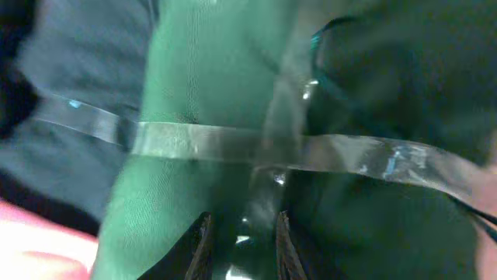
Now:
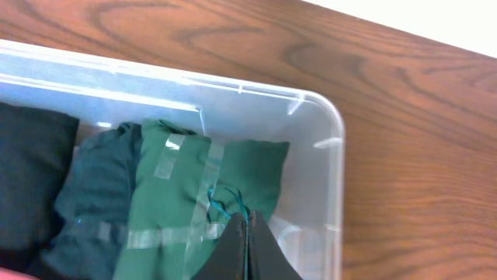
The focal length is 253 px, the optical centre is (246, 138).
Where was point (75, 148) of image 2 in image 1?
out of view
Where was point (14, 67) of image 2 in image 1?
out of view
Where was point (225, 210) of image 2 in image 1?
[341, 109]
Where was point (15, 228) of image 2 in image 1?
out of view
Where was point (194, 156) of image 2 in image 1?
out of view
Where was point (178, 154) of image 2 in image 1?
out of view
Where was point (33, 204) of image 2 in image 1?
out of view
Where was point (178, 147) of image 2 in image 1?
out of view
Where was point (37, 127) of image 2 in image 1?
out of view
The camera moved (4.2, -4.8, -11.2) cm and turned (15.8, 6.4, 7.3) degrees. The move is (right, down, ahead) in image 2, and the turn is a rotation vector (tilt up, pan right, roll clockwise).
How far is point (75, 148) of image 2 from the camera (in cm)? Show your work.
Same point in image 1: out of view, so can't triangulate
Estimated depth ≈ 24.8 cm
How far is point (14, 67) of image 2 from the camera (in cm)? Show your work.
Same point in image 1: out of view, so can't triangulate
Estimated depth ≈ 16.0 cm
